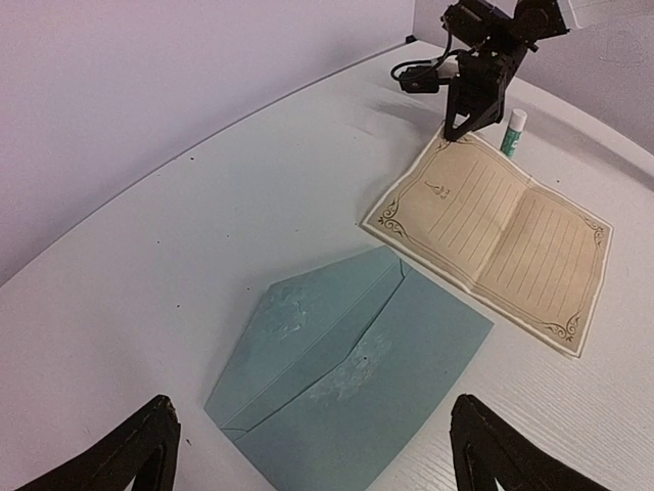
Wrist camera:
Q: distance left right from fingers to the envelope near x=353, y=348, in centimeters?
A: 2.9 centimeters right
Q: If the end effector travels 30 centimeters straight along where it's pointed, does it stop short of the envelope near x=353, y=348? Write 1 for yes and 0 for no.
A: 0
